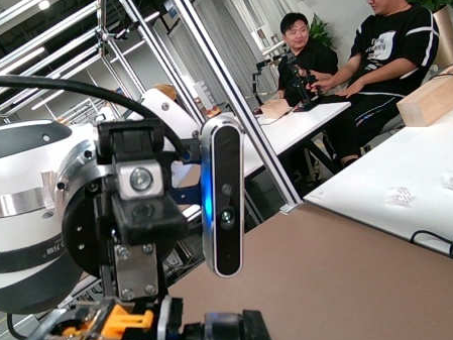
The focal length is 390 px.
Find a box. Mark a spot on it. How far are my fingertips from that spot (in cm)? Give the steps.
Where the fingertips would meet: at (158, 327), depth ≈ 16.4 cm
Box: at (442, 93), depth ≈ 127.5 cm
Ahead = object depth − fingertip depth = 127.5 − 16.4 = 111.1 cm
Right of the fingertips ≈ 86.3 cm
Down from the fingertips ≈ -36.3 cm
Distance = √(ahead² + right² + down²) = √(111.1² + 86.3² + (-36.3)²) = 145.3 cm
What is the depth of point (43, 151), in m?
0.31
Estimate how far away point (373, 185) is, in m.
1.15
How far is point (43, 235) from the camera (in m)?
0.32
